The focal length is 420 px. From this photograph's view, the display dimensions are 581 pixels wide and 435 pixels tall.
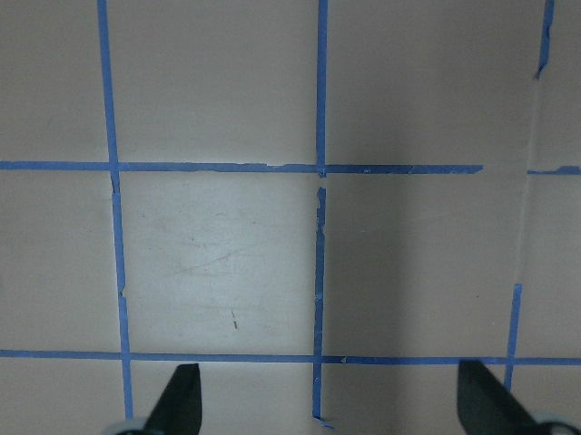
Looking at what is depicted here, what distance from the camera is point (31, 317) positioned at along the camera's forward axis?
0.514 metres

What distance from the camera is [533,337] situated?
51.7 cm

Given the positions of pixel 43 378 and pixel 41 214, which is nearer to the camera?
pixel 41 214

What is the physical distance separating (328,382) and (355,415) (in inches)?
2.31

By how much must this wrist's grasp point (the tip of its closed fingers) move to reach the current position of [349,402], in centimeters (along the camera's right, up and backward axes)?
(5.9, -17.9, -37.4)

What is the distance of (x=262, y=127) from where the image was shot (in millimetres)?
469

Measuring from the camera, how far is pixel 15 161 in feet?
1.568

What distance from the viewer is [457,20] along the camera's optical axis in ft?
1.465

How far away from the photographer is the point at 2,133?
47.2 cm

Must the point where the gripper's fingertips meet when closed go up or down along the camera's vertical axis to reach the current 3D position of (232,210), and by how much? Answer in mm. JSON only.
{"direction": "up", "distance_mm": 66}

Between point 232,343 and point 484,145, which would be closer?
point 484,145

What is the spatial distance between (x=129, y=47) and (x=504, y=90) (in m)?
0.411

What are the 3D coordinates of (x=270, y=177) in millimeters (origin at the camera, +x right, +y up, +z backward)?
(-27, 45, -480)

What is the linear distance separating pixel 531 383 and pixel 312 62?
0.478 metres

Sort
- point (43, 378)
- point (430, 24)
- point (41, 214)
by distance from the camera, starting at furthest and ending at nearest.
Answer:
point (43, 378) → point (41, 214) → point (430, 24)

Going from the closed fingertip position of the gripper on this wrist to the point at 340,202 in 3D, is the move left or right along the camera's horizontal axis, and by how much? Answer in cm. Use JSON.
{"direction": "right", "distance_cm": 4.2}

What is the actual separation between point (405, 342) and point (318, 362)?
11.1cm

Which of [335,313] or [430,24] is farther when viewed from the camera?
[335,313]

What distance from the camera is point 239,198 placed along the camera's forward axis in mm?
484

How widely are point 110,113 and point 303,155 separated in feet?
0.722

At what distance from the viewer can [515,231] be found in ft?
1.609

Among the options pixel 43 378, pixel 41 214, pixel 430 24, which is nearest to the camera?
pixel 430 24

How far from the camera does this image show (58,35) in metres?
0.451

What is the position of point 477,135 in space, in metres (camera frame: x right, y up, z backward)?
(0.204, 0.091, -0.470)

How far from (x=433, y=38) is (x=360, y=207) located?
19.8cm

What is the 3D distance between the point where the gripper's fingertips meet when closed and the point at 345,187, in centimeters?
33.7

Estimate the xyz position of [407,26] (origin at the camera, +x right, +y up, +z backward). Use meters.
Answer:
(0.120, 0.204, -0.448)
